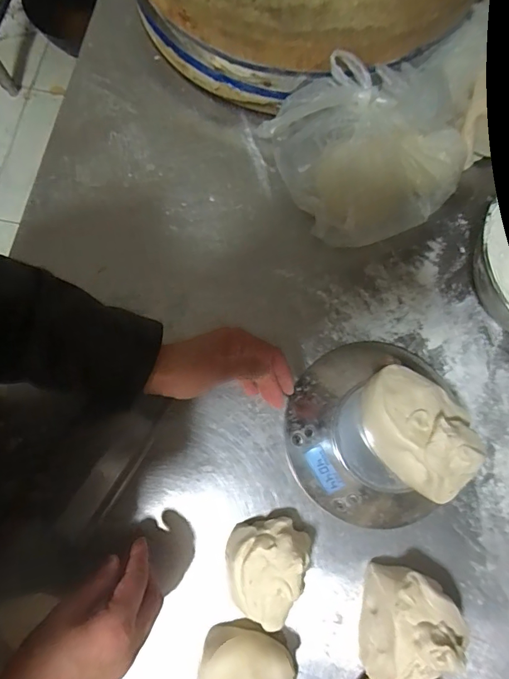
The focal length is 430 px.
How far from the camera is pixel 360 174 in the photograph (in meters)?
0.48

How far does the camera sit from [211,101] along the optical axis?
552 mm

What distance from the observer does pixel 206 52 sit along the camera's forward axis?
0.49 meters

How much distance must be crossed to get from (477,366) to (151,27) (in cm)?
56.2

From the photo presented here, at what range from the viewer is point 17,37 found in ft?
4.67

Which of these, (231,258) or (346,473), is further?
(231,258)

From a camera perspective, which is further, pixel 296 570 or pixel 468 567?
pixel 468 567

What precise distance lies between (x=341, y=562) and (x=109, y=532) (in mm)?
244

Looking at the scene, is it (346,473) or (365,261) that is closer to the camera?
(346,473)

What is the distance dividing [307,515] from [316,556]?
0.136 ft

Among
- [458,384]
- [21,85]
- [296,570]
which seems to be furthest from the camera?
[21,85]

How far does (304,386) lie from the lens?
0.47 metres

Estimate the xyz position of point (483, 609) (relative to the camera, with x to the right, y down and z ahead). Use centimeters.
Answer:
(23.4, 27.5, 43.7)

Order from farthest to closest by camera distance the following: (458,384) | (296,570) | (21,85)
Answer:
(21,85), (458,384), (296,570)

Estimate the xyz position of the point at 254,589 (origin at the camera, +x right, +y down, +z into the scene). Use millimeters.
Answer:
(0, 234, 401)

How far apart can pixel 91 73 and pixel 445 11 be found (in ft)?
1.39

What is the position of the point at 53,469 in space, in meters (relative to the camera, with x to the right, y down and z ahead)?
(-0.217, 0.141, 0.463)

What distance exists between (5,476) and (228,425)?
9.42 inches

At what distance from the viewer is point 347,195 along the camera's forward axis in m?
0.48

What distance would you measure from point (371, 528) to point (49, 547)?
331 mm

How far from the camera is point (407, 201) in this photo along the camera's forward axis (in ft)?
1.60

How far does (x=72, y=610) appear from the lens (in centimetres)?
33.0

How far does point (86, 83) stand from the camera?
0.55m
